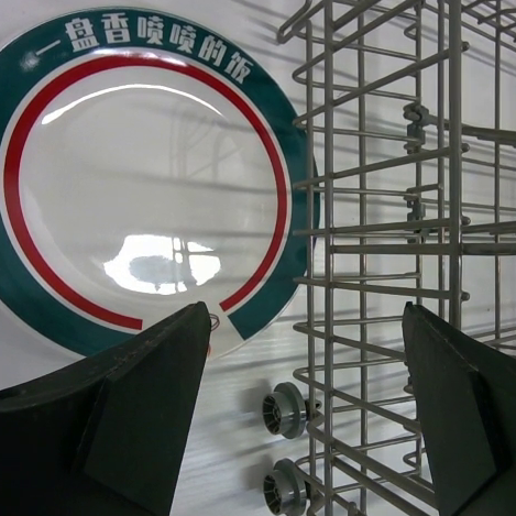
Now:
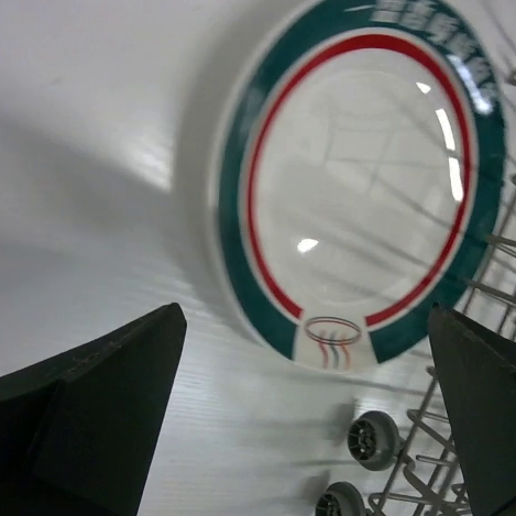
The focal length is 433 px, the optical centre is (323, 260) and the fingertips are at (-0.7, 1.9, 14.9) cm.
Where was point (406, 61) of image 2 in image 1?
[136, 70]
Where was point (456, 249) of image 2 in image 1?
[289, 208]
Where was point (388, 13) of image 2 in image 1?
[87, 39]
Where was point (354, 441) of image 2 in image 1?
[270, 418]
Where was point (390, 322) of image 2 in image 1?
[248, 299]
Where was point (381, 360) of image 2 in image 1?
[247, 336]
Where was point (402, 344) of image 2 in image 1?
[267, 315]
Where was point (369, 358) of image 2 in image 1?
[232, 338]
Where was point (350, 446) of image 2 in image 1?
[267, 424]
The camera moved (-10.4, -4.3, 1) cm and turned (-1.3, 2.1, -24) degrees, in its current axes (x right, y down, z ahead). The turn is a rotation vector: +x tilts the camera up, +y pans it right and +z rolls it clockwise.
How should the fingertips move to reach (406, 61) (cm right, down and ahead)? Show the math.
In image 1: (136, 70)
Lens distortion: small
With the camera's turn undone = (136, 70) rotated by (1.3, -2.1, 24) degrees = (214, -9)
Parallax in x = 214 - 406 = -192 px
Pixels from centre = 214 - 323 = -109 px
Depth = (focal length · move right - pixels from centre · move ahead) / parallax = (433 · (-10.4) - (-109) · 1) / (-192) = (-4503.2 - (-109)) / (-192) = -4394.2 / (-192) = 22.9 cm
Right of the camera = (x - centre x) · depth / focal length = (406 - 323) · 22.9 / 433 = 4.4 cm
Down from the camera = (y - centre y) · depth / focal length = (61 - 260) · 22.9 / 433 = -10.5 cm
Offset = (right, down, depth) - fingertips = (4.4, -10.5, 22.9) - (-0.7, 1.9, 14.9) = (5.1, -12.4, 8.0) cm
Between the fingers? no
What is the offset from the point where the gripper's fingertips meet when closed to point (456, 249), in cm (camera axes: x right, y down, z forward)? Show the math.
In image 1: (289, 208)
Lens distortion: small
With the camera's turn undone = (289, 208) rotated by (1.3, -2.1, 24) degrees = (300, 185)
Parallax in x = 300 - 456 = -156 px
Pixels from centre = 300 - 323 = -23 px
Depth = (focal length · move right - pixels from centre · move ahead) / parallax = (433 · (-10.4) - (-23) · 1) / (-156) = (-4503.2 - (-23)) / (-156) = -4480.2 / (-156) = 28.7 cm
Right of the camera = (x - centre x) · depth / focal length = (456 - 323) · 28.7 / 433 = 8.8 cm
Down from the camera = (y - centre y) · depth / focal length = (249 - 260) · 28.7 / 433 = -0.7 cm
Offset = (right, down, depth) - fingertips = (8.8, -0.7, 28.7) - (-0.7, 1.9, 14.9) = (9.5, -2.6, 13.8) cm
Between the fingers? no
